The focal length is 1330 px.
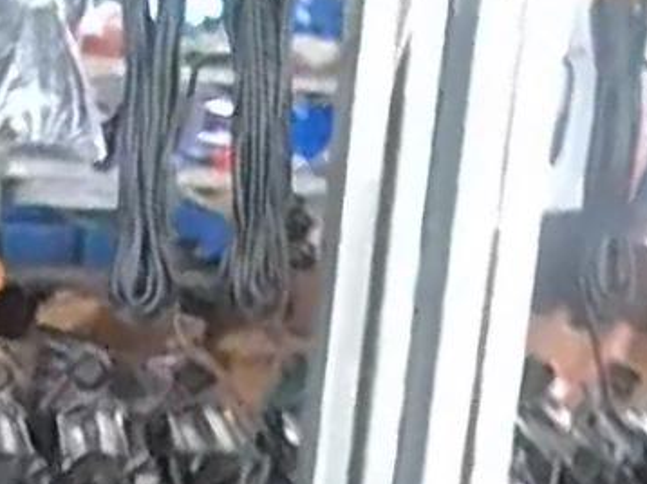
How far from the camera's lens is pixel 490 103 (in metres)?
1.079

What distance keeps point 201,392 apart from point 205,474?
14.5cm

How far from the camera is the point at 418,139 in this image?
4.291ft

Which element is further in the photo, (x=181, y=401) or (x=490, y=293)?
(x=181, y=401)

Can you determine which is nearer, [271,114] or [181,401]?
[271,114]

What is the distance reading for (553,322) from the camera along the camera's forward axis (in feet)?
6.076

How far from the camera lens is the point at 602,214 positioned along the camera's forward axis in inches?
59.04

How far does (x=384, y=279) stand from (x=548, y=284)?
57.1 centimetres

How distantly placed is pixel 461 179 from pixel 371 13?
24.6 centimetres

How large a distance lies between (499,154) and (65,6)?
0.447 metres

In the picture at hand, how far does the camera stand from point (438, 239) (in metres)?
1.133

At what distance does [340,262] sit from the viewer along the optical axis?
1334mm

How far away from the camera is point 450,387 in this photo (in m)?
1.140

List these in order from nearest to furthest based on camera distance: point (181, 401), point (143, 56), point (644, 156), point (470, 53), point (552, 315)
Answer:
point (470, 53) → point (143, 56) → point (644, 156) → point (181, 401) → point (552, 315)

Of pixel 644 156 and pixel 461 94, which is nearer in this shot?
pixel 461 94

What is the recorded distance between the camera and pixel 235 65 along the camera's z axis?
131.4cm

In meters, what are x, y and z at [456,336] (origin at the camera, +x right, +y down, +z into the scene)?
(0.112, 0.081, 1.134)

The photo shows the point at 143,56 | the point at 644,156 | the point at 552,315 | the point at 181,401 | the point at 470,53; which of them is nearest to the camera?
the point at 470,53

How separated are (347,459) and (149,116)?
0.393m

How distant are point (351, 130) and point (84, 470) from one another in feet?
1.610

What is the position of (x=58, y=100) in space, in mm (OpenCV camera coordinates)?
(-249, -133, 1246)

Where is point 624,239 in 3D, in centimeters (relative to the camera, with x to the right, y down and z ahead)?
(33.7, -0.3, 151.3)

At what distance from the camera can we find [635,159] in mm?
1484
